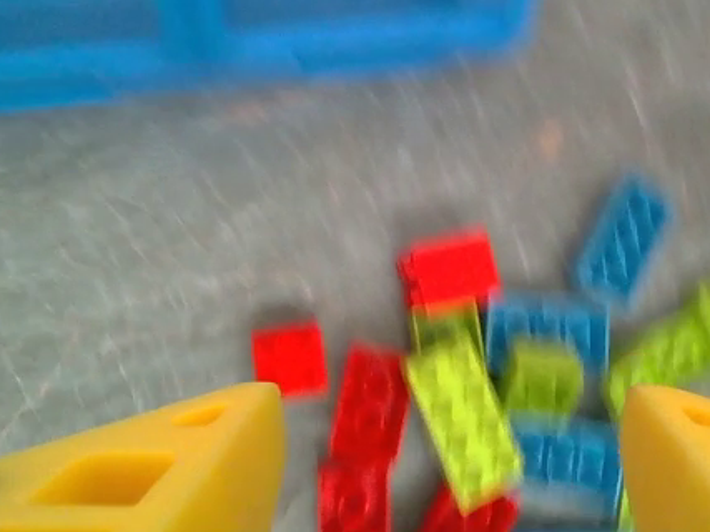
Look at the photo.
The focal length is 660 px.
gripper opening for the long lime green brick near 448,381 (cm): 3.3
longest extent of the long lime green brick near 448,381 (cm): 6.9
